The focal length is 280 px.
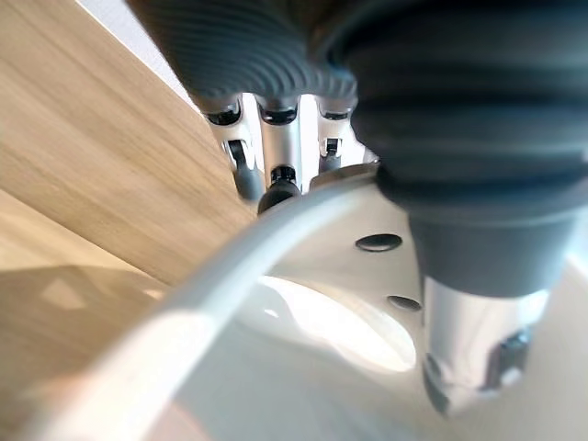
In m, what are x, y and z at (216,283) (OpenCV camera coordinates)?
(-0.018, 0.012, 0.059)

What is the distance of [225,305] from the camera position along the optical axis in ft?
0.203

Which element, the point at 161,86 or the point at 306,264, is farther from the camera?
the point at 161,86

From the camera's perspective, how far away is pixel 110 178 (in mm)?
133

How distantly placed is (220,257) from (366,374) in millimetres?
118

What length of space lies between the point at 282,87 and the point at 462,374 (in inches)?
3.52

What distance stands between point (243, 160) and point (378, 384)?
0.432 feet

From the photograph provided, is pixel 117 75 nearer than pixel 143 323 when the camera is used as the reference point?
No

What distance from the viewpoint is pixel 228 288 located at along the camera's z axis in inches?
2.43

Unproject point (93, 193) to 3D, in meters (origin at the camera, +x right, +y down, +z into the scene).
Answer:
(-0.101, -0.017, 0.134)

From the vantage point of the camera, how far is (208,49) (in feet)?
0.210

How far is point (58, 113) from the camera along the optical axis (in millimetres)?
115

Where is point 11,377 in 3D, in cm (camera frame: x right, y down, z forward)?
(-9.9, 5.1, 9.3)

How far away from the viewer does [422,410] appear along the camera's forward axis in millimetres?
130

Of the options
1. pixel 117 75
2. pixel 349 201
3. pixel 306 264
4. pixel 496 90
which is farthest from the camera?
pixel 117 75

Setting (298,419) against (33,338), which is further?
(298,419)

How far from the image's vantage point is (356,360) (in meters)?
0.149

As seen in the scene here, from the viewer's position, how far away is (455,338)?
0.069 meters

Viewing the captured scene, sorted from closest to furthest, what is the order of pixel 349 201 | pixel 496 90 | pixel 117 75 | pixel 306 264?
pixel 496 90
pixel 349 201
pixel 306 264
pixel 117 75

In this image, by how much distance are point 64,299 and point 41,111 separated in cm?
7.8

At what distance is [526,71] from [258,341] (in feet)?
0.445

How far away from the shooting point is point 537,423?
4.49 inches

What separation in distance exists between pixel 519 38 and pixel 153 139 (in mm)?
137
